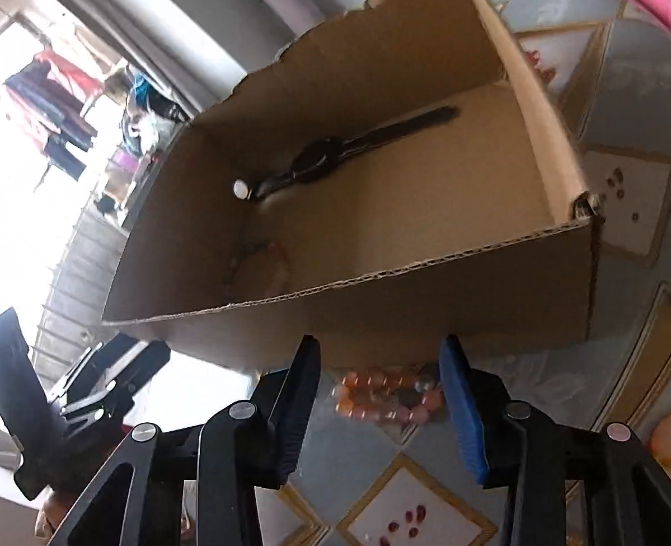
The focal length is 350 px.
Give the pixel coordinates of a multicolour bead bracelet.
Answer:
(261,263)

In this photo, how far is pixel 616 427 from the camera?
0.056 m

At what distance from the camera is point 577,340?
10.8 cm

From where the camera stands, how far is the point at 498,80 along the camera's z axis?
0.195m

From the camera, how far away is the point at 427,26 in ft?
0.563

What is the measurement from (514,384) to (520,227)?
0.078 m

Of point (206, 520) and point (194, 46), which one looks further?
point (194, 46)

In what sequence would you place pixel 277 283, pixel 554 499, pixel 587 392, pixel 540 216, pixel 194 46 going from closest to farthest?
pixel 554 499 < pixel 587 392 < pixel 540 216 < pixel 277 283 < pixel 194 46

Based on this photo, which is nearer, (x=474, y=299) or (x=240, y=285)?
(x=474, y=299)

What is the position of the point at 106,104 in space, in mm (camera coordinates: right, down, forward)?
(-1776, -1213, 1937)

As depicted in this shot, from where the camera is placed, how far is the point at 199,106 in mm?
1591

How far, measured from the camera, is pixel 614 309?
0.361 feet

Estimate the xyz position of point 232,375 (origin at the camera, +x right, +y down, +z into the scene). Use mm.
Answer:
(-83, 81, 259)

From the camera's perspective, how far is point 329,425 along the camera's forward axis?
18.3 centimetres

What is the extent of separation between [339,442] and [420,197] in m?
0.153

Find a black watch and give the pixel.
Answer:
(328, 157)

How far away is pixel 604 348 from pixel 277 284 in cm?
22.3

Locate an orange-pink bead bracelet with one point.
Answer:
[373, 391]

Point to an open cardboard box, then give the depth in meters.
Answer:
(428, 308), 0.098 meters

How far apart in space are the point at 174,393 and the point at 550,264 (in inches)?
13.69

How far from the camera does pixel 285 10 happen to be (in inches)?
55.92
